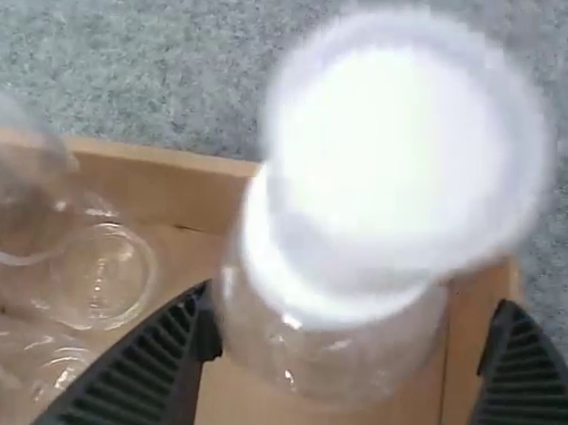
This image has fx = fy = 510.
Q: I'd like to know which is nearer the camera: the surface at column 130, row 17 or the surface at column 163, row 361.
A: The surface at column 163, row 361
Q: Which object, the surface at column 179, row 340 or the surface at column 346, row 416, has more distance to the camera?
A: The surface at column 346, row 416
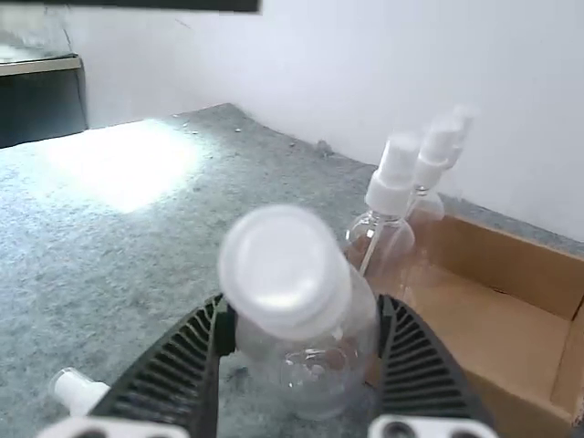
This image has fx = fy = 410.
Q: I'd like to know which is nearer the camera: the surface at column 220, row 25 or the surface at column 136, row 398.
A: The surface at column 136, row 398
Q: Which object, the surface at column 294, row 71 or the surface at column 411, row 334, has more distance to the camera?
A: The surface at column 294, row 71
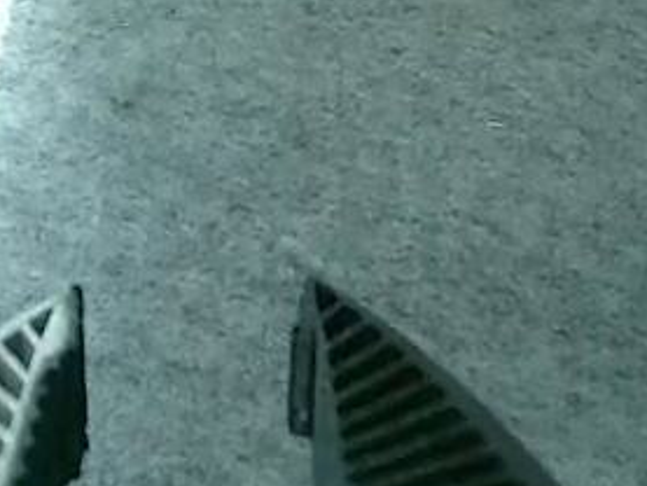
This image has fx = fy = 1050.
Q: I'd like to know which is nearer the camera: the surface at column 433, row 407 or the surface at column 573, row 349.
A: The surface at column 433, row 407
Q: Which object, the surface at column 346, row 314 or the surface at column 615, row 45, has more distance to the camera?
A: The surface at column 615, row 45
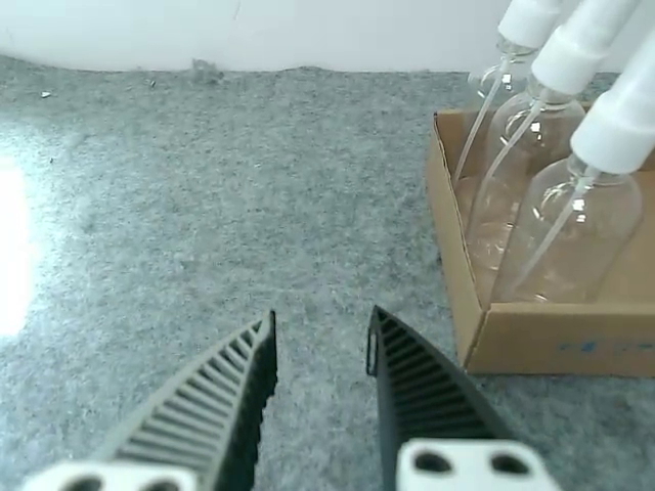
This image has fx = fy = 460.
Q: I'd like to know which is nearer the camera: the surface at column 365, row 114 or the surface at column 623, row 457.
A: The surface at column 623, row 457
Q: Which object, the surface at column 146, row 262 or the surface at column 466, row 272, has more distance to the camera?
A: The surface at column 146, row 262
